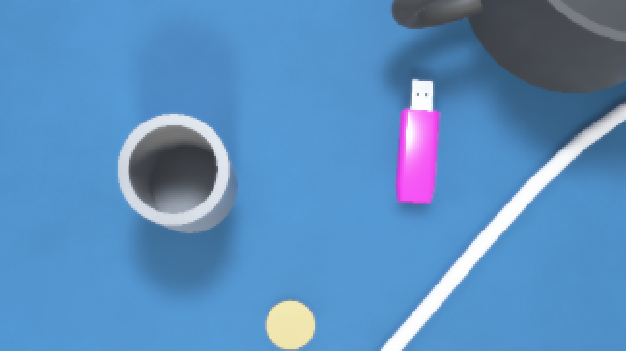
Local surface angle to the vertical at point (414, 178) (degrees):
89°
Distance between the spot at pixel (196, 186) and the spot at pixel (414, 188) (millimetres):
85 millimetres
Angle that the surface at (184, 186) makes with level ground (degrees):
0°
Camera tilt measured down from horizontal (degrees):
83°
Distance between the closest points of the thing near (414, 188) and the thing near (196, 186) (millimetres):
63 millimetres
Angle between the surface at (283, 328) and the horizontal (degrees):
0°
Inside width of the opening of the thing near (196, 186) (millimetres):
30 millimetres
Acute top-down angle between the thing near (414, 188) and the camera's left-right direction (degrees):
86°
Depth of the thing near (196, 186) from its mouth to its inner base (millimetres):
46 millimetres
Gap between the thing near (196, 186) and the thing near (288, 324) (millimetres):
40 millimetres
